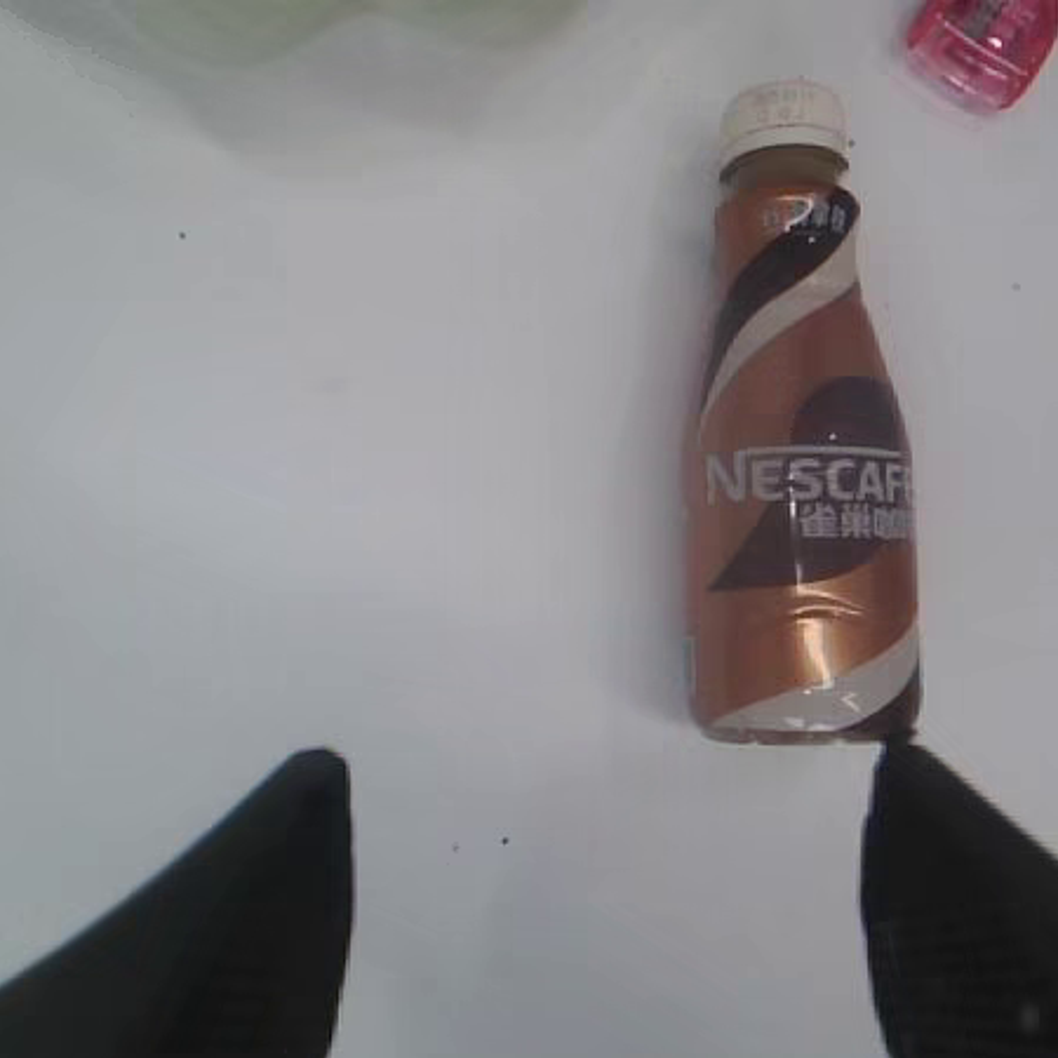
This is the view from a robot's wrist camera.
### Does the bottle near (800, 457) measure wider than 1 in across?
Yes.

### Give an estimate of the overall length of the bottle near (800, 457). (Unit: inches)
Somewhere around 6.4 in.

